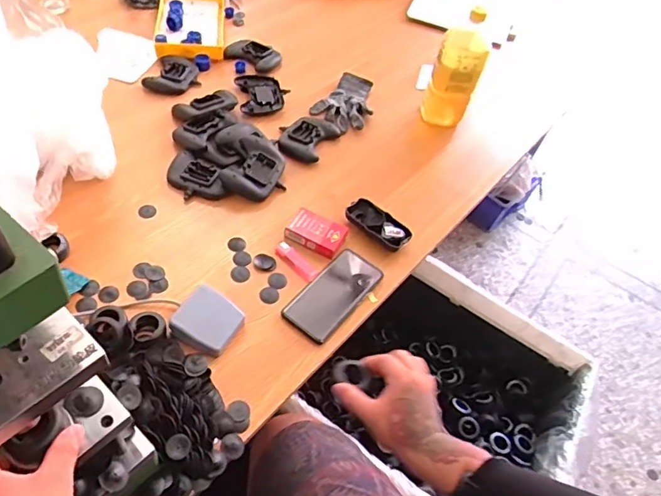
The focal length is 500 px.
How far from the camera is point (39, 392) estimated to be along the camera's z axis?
0.326 metres

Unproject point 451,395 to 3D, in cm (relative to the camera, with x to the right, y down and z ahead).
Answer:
(28.6, 35.5, 122.7)

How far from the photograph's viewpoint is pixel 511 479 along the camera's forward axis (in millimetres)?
539

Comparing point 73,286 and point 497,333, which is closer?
point 73,286

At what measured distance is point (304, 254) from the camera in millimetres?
784

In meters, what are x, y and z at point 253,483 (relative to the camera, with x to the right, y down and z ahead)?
(-0.120, 0.369, 0.759)

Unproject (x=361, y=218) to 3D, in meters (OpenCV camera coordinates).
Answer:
(0.048, -0.047, 0.836)

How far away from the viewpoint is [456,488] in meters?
0.547

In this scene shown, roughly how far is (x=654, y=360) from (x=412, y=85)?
1.156 metres

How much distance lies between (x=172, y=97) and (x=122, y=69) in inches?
7.92

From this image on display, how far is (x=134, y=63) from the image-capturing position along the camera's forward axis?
1.118m

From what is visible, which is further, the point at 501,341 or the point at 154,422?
the point at 501,341

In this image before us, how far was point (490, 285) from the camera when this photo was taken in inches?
70.47

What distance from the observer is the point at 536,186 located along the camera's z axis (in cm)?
191.0

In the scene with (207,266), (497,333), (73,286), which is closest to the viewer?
(73,286)

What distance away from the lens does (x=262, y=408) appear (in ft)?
2.029

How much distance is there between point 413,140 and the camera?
1.110 m

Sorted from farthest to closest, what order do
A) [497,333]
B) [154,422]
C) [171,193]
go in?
[497,333], [171,193], [154,422]

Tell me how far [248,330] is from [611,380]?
4.340ft

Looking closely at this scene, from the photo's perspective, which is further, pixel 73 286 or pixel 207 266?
pixel 207 266

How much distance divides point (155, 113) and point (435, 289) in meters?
0.752

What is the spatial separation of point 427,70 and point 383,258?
1.742ft

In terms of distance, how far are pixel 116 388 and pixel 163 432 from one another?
80mm
